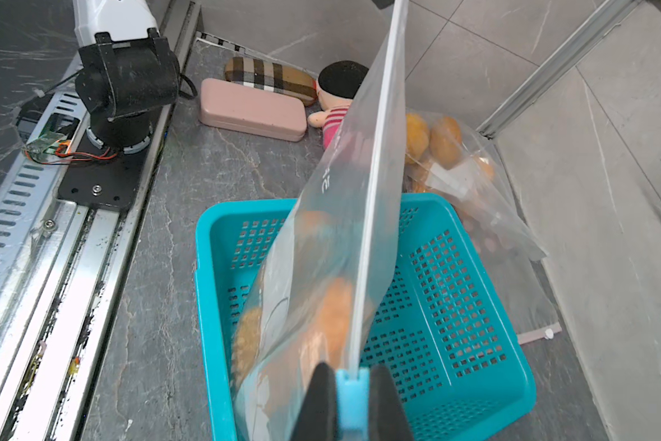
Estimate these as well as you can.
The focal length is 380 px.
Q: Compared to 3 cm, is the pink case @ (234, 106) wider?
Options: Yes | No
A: Yes
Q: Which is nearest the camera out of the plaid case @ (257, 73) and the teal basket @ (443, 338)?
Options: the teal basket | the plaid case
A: the teal basket
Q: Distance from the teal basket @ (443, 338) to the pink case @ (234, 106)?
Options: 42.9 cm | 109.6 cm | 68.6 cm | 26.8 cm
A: 42.9 cm
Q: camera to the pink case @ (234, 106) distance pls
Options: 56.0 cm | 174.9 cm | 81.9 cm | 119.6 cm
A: 56.0 cm
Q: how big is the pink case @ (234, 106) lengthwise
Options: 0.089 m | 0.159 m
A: 0.159 m
